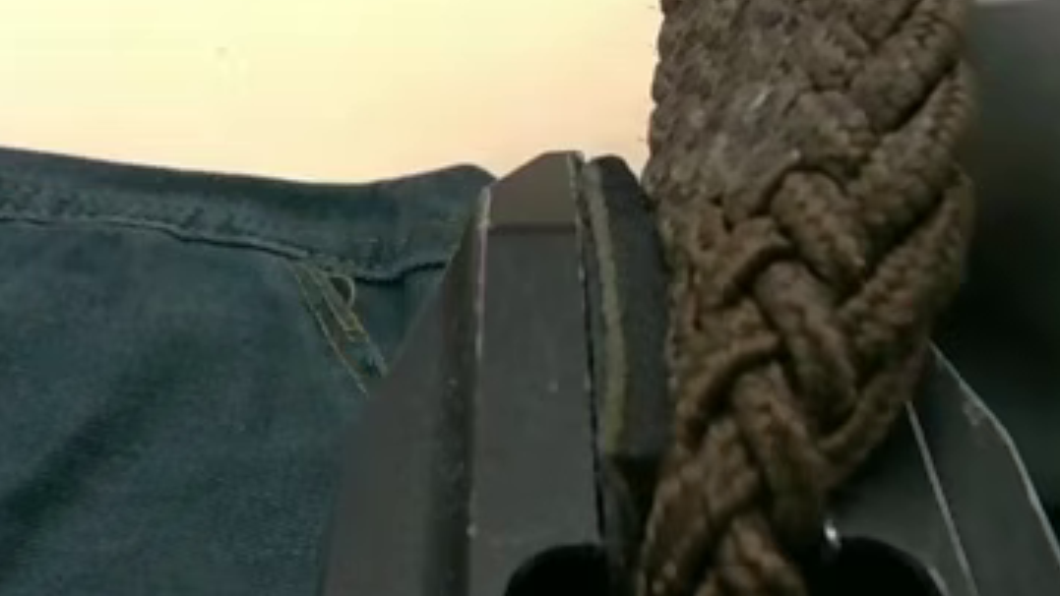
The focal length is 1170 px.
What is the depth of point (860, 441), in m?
0.06
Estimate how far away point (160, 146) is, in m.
0.33
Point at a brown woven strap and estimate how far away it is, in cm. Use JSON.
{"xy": [807, 187], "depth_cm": 6.3}
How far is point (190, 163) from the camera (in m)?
0.33
